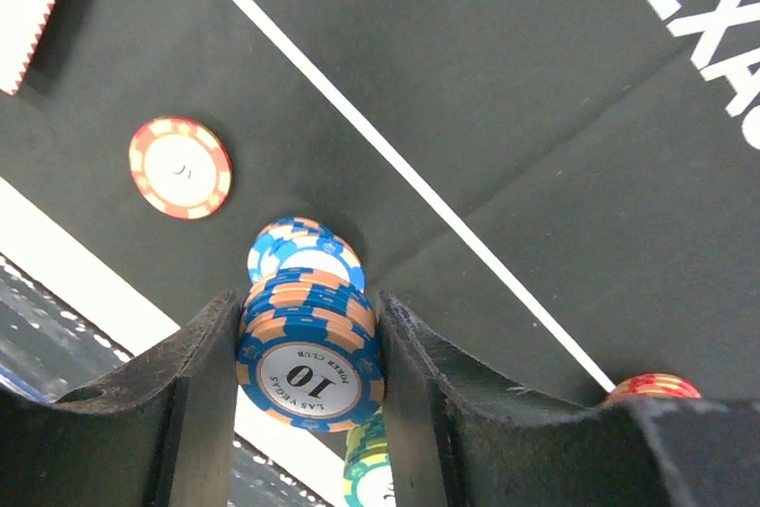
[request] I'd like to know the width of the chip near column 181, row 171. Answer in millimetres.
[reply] I'd estimate 40 mm.
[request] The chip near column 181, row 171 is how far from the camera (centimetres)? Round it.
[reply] Around 19 cm.
